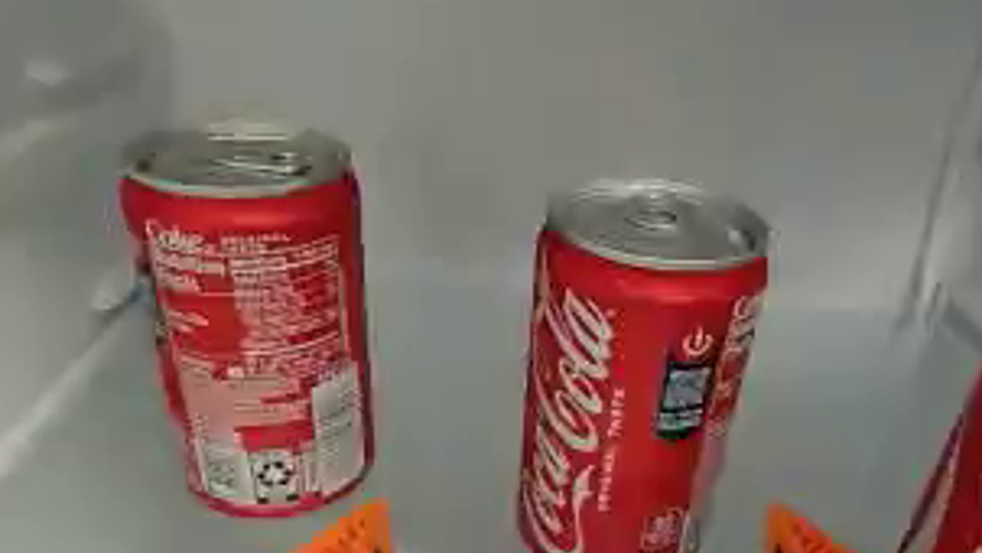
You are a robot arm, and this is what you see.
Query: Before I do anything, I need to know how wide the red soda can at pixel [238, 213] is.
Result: Around 5.1 centimeters
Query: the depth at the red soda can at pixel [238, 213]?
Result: Around 18.1 centimeters
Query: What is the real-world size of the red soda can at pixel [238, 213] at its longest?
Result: Around 11.0 centimeters
